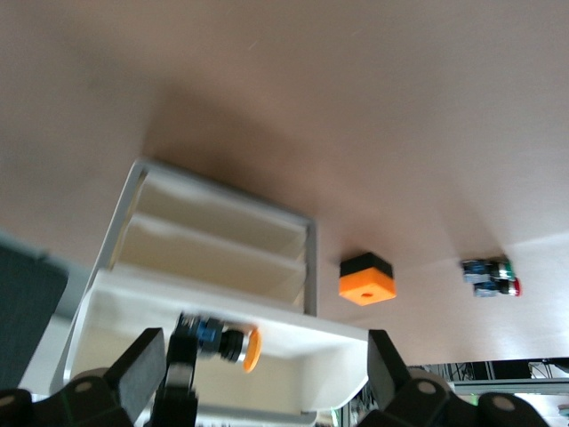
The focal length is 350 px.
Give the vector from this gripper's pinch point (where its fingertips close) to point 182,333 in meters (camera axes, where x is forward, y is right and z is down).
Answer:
(0.157, -0.088, 0.046)

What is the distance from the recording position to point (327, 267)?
68.9 centimetres

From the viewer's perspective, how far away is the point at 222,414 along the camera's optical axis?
36.2 cm

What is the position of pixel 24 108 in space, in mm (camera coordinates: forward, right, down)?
(412, -317, -131)

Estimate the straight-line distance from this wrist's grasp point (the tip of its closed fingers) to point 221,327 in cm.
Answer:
19.3

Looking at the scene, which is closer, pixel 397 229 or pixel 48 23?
pixel 48 23

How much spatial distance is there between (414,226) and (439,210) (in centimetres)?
5.1

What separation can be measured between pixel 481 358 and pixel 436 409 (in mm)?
1306

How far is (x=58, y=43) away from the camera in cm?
33.8

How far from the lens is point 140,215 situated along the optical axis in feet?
1.39

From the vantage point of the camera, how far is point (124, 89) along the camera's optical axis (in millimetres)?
376

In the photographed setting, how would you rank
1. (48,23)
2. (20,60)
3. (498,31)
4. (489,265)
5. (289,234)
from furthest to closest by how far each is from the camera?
1. (489,265)
2. (289,234)
3. (20,60)
4. (48,23)
5. (498,31)

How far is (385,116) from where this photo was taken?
0.38m

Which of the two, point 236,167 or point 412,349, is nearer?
point 236,167

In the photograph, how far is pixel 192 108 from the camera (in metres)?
0.39

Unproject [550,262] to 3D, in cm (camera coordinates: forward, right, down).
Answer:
(59.9, 46.2, 8.0)

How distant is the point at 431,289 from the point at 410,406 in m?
0.70

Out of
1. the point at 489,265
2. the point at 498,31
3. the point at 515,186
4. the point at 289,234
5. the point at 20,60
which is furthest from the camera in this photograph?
the point at 489,265

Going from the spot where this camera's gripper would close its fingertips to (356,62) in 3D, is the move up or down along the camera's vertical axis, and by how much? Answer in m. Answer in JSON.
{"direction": "up", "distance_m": 0.210}

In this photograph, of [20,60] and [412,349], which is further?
[412,349]

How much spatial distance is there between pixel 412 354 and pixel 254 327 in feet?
3.33

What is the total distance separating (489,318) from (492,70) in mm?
722

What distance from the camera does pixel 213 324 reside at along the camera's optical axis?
1.104 feet

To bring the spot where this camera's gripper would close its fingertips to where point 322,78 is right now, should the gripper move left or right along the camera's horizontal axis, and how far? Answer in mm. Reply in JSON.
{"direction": "right", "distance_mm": 45}

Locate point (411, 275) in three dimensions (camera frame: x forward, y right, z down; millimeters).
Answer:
(686, 247, 116)

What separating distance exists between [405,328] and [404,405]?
0.95 m

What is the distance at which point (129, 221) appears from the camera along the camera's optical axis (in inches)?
16.44
